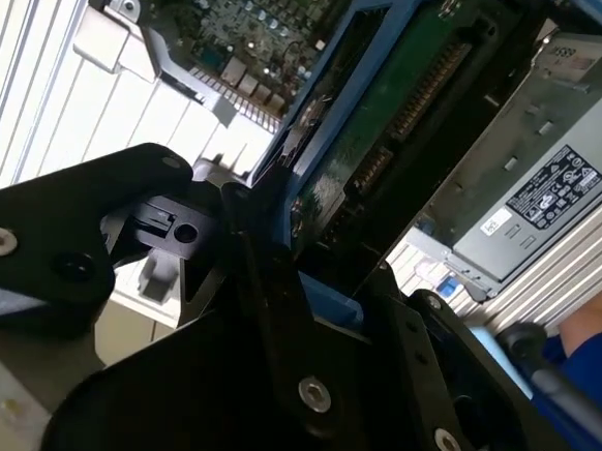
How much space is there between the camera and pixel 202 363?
7.2 cm

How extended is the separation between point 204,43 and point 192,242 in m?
0.365

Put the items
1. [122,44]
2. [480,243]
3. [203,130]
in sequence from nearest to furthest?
[122,44], [480,243], [203,130]

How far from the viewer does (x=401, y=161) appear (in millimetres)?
108

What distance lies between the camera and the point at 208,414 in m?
0.065

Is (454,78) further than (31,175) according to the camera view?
No

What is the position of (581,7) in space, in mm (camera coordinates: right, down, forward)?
(62, -48, 91)

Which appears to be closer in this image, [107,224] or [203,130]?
[107,224]

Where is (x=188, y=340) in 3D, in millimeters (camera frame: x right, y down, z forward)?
(-21, 21, 75)

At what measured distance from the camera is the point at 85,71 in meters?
0.441

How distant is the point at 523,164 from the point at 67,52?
0.469m

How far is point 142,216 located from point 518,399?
0.101m

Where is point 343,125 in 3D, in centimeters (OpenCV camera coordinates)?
(1.3, -3.1, 12.9)

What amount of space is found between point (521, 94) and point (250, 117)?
26.2cm

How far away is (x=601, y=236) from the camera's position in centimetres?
58.2

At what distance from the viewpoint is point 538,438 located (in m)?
0.087

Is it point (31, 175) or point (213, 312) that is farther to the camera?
point (31, 175)

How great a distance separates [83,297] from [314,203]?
0.243 ft

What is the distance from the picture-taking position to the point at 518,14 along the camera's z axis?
0.311 ft

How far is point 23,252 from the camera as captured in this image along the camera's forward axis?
66 millimetres

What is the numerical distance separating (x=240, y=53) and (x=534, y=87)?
286 mm

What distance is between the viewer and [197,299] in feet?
0.335

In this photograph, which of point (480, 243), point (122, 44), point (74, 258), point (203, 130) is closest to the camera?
point (74, 258)
